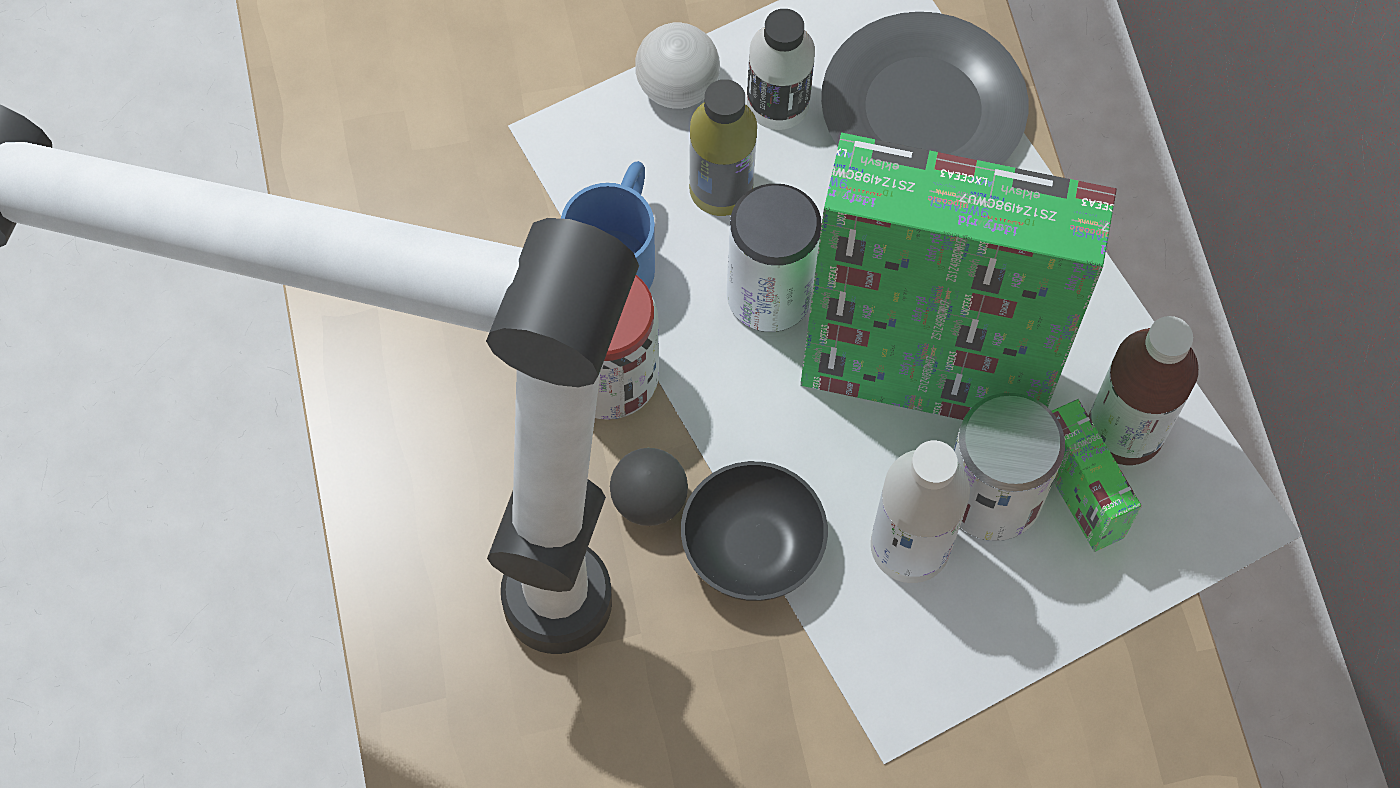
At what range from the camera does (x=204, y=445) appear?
2374 mm

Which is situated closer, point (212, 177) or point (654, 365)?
point (654, 365)

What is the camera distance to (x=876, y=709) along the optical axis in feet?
5.261

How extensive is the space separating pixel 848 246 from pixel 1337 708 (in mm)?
1050

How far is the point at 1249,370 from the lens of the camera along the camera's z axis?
2407 mm

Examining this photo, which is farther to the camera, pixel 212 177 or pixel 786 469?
pixel 212 177

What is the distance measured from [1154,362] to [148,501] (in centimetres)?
119.8

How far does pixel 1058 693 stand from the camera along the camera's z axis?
1.612 metres

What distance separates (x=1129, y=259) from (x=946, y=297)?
1009 millimetres

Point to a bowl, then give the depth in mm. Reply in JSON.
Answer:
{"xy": [754, 530], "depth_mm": 1652}

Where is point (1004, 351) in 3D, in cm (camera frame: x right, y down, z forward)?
(21.1, -3.0, 157.0)

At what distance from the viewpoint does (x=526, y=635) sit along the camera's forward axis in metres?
1.592

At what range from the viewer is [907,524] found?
1.538 m

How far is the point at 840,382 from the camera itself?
5.510ft

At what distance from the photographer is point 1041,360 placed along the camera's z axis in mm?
1570

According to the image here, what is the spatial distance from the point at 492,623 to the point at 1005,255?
0.466 meters

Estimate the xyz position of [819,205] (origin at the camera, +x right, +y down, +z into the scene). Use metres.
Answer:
(0.093, -0.147, 1.763)

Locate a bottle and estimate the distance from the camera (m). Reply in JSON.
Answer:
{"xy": [722, 148], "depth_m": 1.666}

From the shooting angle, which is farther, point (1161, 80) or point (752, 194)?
point (1161, 80)
